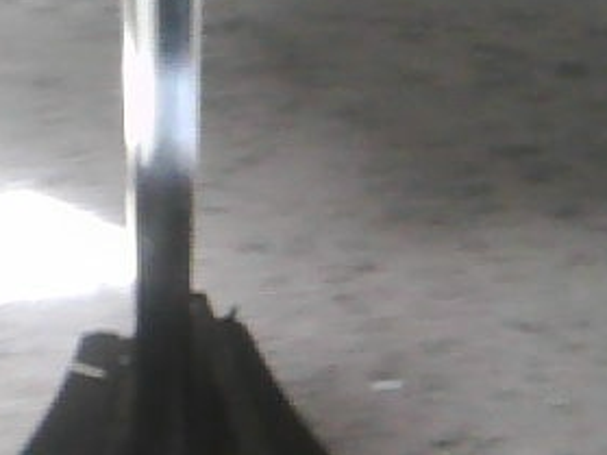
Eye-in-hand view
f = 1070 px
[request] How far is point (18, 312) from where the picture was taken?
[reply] 8.1 inches.
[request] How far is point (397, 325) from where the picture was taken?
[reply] 8.4 inches.
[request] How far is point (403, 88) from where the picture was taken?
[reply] 7.9 inches.
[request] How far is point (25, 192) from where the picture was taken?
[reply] 7.9 inches.
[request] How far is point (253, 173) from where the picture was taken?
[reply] 8.0 inches.
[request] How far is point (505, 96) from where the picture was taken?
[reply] 8.0 inches.
